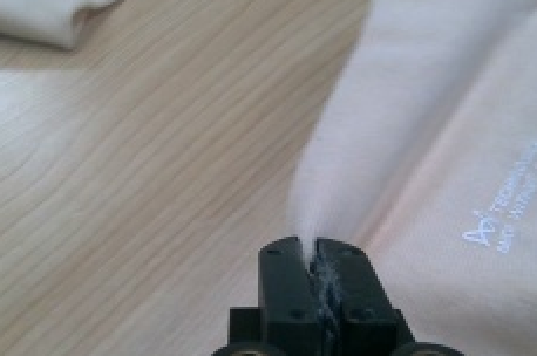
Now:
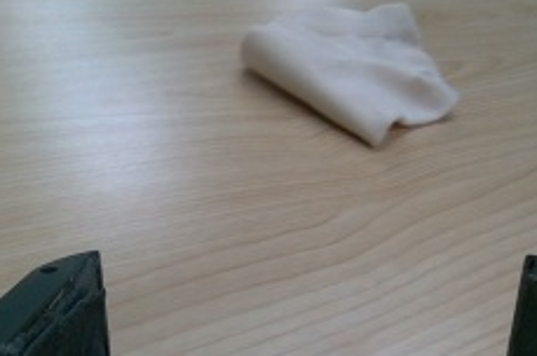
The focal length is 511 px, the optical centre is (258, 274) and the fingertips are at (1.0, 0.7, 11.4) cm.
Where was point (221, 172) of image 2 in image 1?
out of view
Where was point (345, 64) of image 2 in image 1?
out of view
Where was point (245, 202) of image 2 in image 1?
out of view
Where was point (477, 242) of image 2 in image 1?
[188, 114]
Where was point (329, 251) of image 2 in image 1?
[31, 193]
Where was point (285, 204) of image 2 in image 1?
out of view
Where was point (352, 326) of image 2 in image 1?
[61, 263]
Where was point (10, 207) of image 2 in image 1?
out of view
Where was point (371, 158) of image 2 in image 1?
[71, 63]
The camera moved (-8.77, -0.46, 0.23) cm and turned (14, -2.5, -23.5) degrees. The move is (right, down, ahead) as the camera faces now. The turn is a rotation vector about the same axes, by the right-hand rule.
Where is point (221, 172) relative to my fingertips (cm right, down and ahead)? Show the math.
Same point in image 1: out of view, so can't triangulate
Estimated depth: about 20.2 cm
Right of the camera = (x - centre x) * depth / focal length = (221 - 258) * 20.2 / 511 = -1.5 cm
Down from the camera = (y - centre y) * depth / focal length = (172 - 274) * 20.2 / 511 = -4.0 cm
From the fingertips = (right, down, depth) - fingertips = (-1.5, -4.0, 20.2) - (1.0, 0.7, 11.4) = (-2.5, -4.7, 8.8) cm
If I closed now, would that point be between the fingertips? no
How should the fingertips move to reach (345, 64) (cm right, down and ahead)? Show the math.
Same point in image 1: out of view, so can't triangulate
Estimated depth: about 24.3 cm
Right of the camera = (x - centre x) * depth / focal length = (345 - 258) * 24.3 / 511 = 4.1 cm
Down from the camera = (y - centre y) * depth / focal length = (64 - 274) * 24.3 / 511 = -10.0 cm
From the fingertips = (right, down, depth) - fingertips = (4.1, -10.0, 24.3) - (1.0, 0.7, 11.4) = (3.1, -10.7, 12.9) cm
If I closed now, would that point be between the fingertips? no
